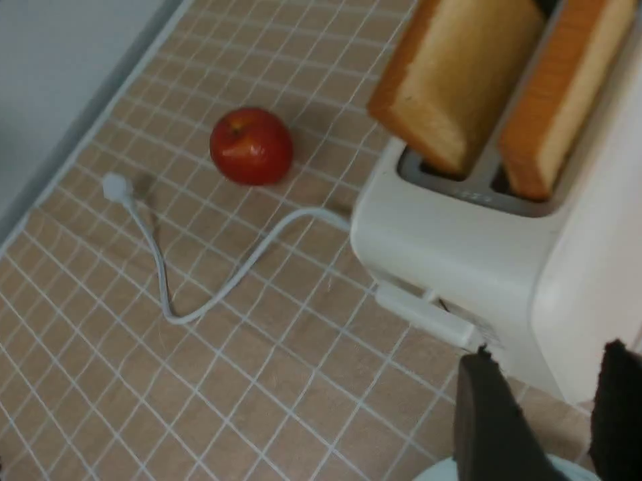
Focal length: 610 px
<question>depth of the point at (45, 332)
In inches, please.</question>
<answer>27 in.</answer>
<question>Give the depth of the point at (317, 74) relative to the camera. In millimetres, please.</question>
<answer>667 mm.</answer>
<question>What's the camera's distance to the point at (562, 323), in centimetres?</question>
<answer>27 cm.</answer>
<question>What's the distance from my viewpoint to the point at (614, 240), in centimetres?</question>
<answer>29 cm.</answer>
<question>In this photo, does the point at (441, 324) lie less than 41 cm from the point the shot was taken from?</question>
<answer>Yes.</answer>
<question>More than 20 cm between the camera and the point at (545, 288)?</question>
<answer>Yes.</answer>
